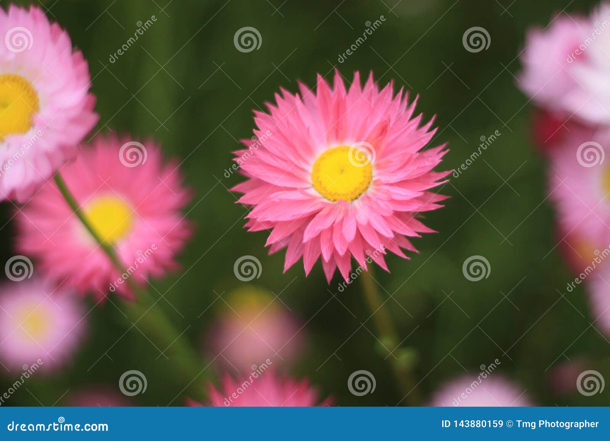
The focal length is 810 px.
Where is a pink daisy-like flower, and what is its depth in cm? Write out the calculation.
Location: (340, 173)
Edges: (232, 190), (445, 152)
Size in the image = √((445 − 232)² + (190 − 152)²) = 216 px
Real size ≈ 3.3 cm
Depth = focal length × real size / size in the image = 810 × 3.3 / 216 = 12.4 cm
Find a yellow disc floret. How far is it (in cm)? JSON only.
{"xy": [341, 173], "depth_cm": 12.6}
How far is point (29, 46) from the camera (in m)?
0.13
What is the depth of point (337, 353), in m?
0.16
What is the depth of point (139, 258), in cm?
14.8
